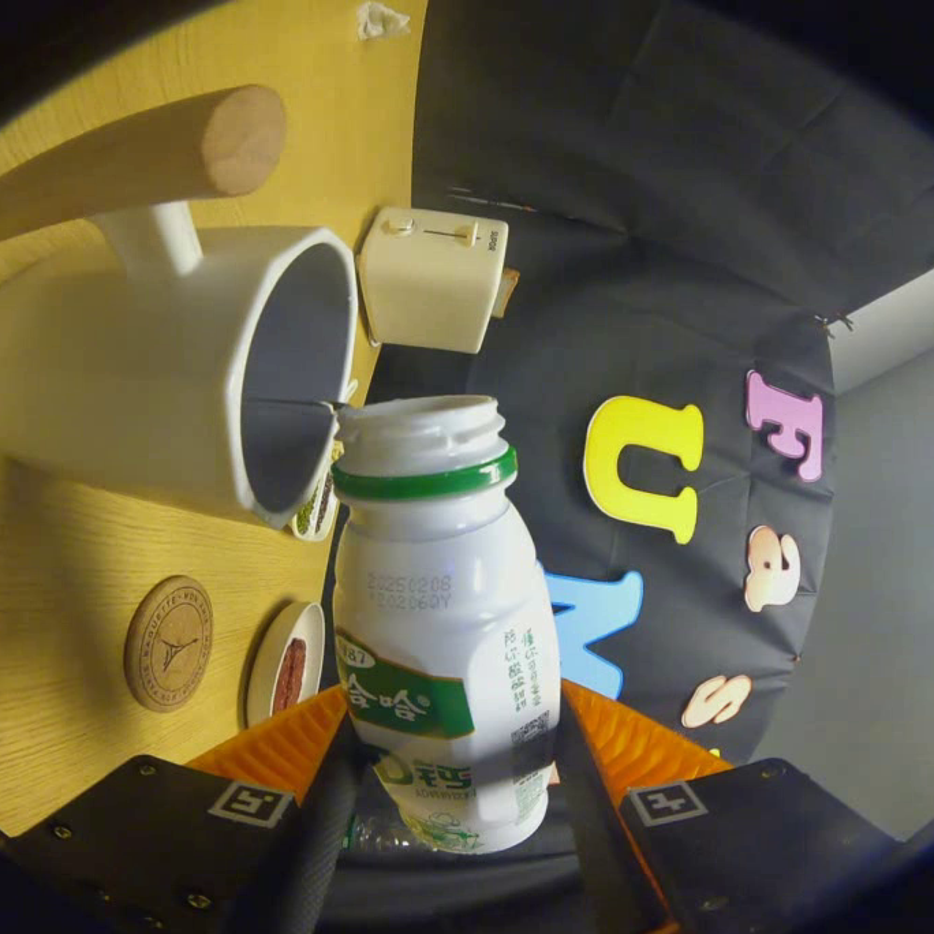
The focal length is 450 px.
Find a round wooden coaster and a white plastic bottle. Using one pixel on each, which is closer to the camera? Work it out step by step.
Round wooden coaster: at (172, 619), depth ≈ 23.3 cm
White plastic bottle: at (445, 637), depth ≈ 8.6 cm
Depths: 8.6 < 23.3
Answer: white plastic bottle
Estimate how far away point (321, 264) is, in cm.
10.2
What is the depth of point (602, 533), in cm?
96.9
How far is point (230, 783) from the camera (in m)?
0.07
